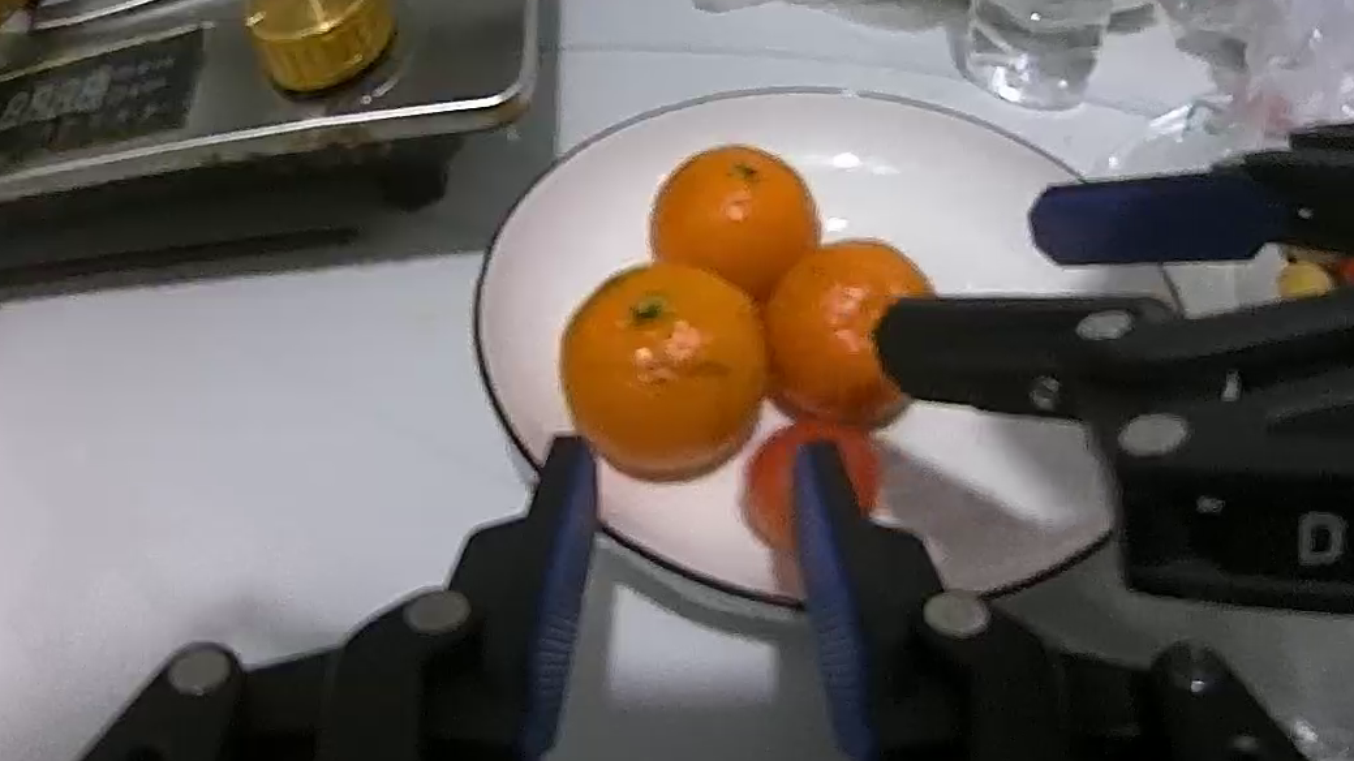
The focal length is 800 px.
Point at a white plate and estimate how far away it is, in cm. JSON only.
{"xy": [1006, 502], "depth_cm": 16.1}
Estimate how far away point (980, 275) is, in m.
0.220
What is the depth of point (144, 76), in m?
0.198
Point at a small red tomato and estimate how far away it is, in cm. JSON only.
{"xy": [768, 484], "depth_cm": 14.8}
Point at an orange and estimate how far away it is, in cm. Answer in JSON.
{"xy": [666, 348], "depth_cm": 15.3}
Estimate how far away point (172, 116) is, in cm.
18.9
